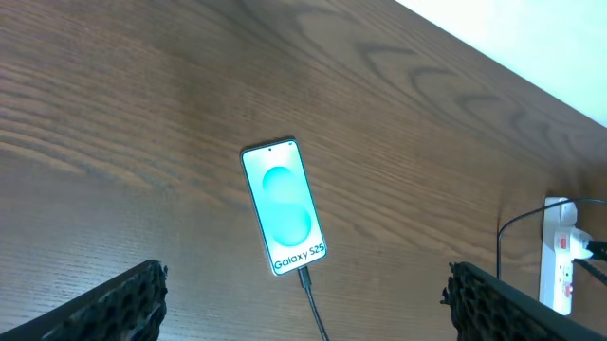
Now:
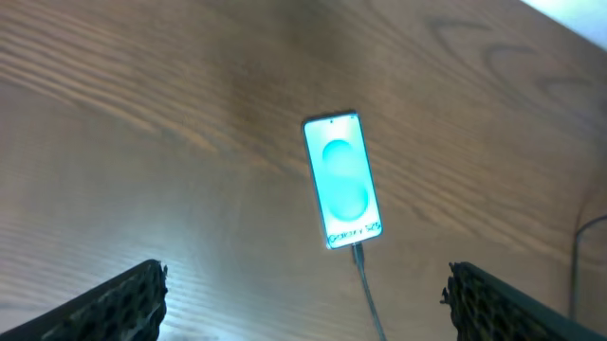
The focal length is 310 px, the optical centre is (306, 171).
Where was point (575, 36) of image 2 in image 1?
[485, 58]
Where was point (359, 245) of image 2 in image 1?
[305, 268]
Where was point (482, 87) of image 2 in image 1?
[410, 107]
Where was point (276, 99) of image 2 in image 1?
[212, 130]
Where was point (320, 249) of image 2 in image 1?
[264, 276]
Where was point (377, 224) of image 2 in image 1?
[321, 246]
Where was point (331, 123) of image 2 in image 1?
[270, 151]
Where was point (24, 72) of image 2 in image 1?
out of view
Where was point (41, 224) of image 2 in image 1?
out of view
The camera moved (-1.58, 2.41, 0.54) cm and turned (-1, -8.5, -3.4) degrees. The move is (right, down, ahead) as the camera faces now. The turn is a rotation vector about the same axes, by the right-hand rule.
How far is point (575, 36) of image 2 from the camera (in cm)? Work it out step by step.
Same point in image 1: (485, 58)
Lens distortion: small
Without the rotation = (485, 58) rotated by (1, 8.5, 3.4) degrees = (562, 53)
Disparity in y = 53 − 36 = 17 px
Pixels from centre = 53 − 171 = -118 px
Depth = (focal length × move down − pixels from centre × move ahead) / disparity = (310 × 2.41 − (-118) × 0.54) / 17 = (747.1 − (-63.72)) / 17 = 810.82 / 17 = 47.7 cm
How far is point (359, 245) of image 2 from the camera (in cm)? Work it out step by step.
Same point in image 1: (305, 268)
Lens distortion: small
Without the rotation = (305, 268) rotated by (1, 8.5, 3.4) degrees = (346, 264)
Disparity in y = 264 − 245 = 19 px
Pixels from centre = 264 − 171 = 93 px
Depth = (focal length × move down − pixels from centre × move ahead) / disparity = (310 × 2.41 − 93 × 0.54) / 19 = (747.1 − 50.22) / 19 = 696.88 / 19 = 36.7 cm
